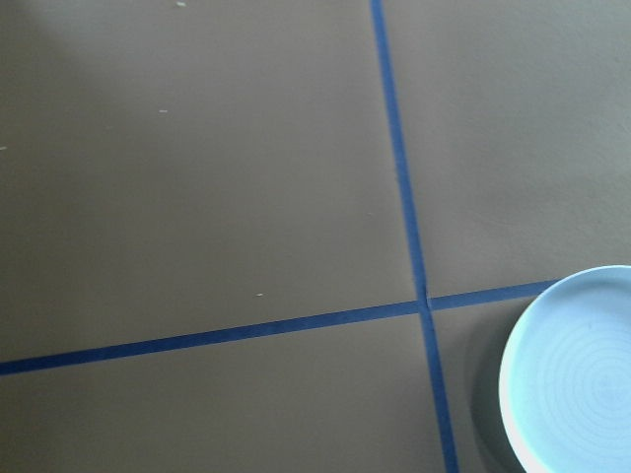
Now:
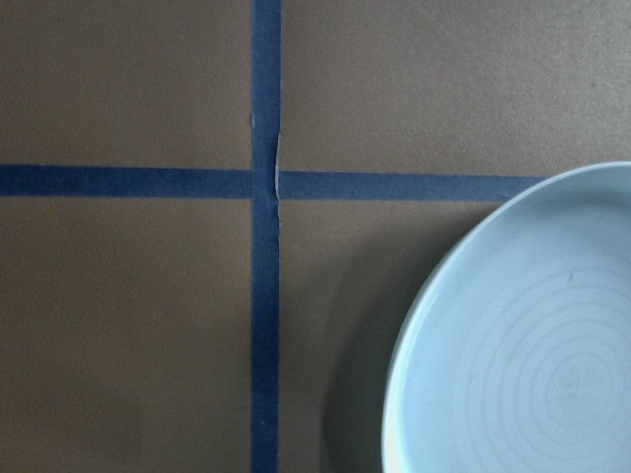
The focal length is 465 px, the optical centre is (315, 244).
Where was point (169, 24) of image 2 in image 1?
[373, 246]
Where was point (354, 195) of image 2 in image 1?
[465, 303]
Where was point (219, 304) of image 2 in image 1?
[413, 362]
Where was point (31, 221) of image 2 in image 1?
[331, 336]
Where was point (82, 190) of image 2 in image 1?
[349, 320]
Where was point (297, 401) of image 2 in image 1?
[457, 406]
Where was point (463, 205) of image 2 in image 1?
[522, 299]
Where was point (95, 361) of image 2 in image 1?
[364, 393]
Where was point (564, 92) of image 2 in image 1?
[563, 235]
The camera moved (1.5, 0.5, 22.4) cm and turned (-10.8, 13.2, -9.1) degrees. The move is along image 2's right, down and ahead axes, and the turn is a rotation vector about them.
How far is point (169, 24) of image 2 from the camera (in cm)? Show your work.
Match in image 1: (373, 246)
Lens distortion: small
Without the rotation = (373, 246) rotated by (10.8, -13.2, 9.1) degrees = (272, 158)
Shift in y = 158 − 24 = 134 px
Pixels from centre = 158 − 244 = -86 px
Depth = (focal length × move down − pixels from centre × move ahead) ÷ shift = (465 × 0.5 − (-86) × 22.4) ÷ 134 = (232.5 − (-1926.4)) ÷ 134 = 2158.9 ÷ 134 = 16.1 cm
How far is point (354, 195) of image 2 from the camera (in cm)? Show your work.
Match in image 1: (465, 303)
Lens distortion: small
Without the rotation = (465, 303) rotated by (10.8, -13.2, 9.1) degrees = (349, 228)
Shift in y = 228 − 195 = 33 px
Pixels from centre = 228 − 244 = -16 px
Depth = (focal length × move down − pixels from centre × move ahead) ÷ shift = (465 × 0.5 − (-16) × 22.4) ÷ 33 = (232.5 − (-358.4)) ÷ 33 = 590.9 ÷ 33 = 17.9 cm
